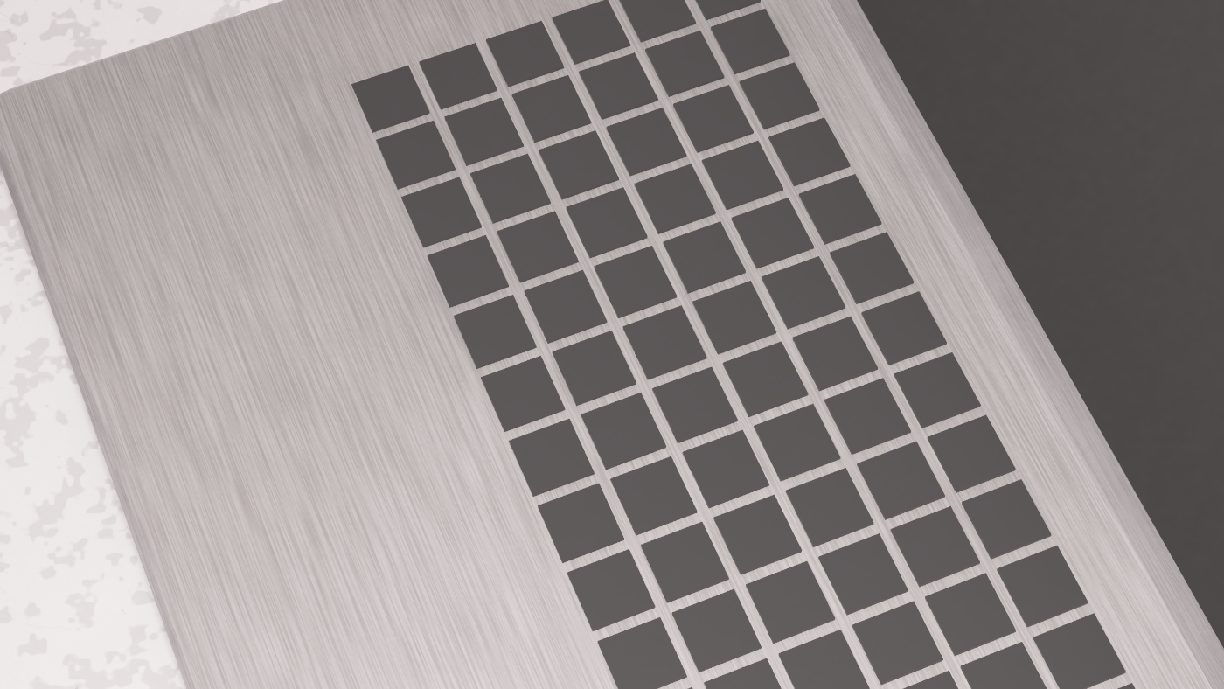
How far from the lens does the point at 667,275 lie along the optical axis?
663 millimetres

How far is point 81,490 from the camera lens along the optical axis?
0.647m

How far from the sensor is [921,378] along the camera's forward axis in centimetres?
64.8

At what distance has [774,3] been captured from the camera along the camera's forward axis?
70.5 centimetres

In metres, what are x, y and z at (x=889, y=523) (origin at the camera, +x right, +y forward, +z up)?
(0.067, 0.630, -0.043)

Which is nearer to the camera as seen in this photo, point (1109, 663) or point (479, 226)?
point (1109, 663)

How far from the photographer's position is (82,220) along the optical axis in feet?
2.201

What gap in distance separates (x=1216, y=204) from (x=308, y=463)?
224mm

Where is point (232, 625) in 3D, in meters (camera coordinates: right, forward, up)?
(-0.089, 0.617, -0.066)

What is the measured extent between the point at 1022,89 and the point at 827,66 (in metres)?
0.067

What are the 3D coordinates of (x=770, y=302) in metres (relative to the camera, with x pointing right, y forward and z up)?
(0.040, 0.660, 0.011)

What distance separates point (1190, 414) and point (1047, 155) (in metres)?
0.076

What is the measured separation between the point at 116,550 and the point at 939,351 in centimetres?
20.9

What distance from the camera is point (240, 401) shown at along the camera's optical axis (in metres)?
0.646

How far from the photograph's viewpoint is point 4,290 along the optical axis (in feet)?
2.213

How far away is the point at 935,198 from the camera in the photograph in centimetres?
67.5

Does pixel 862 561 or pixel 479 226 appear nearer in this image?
pixel 862 561

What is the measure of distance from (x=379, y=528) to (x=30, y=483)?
91 mm

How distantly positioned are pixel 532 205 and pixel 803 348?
80 millimetres

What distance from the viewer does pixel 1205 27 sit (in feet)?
1.955
